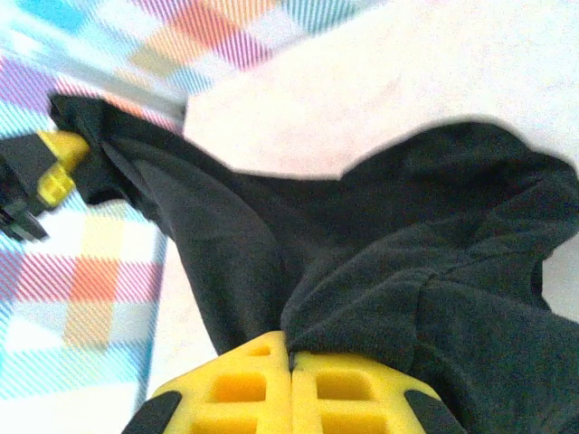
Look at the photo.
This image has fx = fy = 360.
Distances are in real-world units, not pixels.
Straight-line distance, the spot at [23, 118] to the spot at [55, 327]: 40 cm.
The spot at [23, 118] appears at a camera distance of 65 cm.
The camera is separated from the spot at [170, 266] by 76 cm.
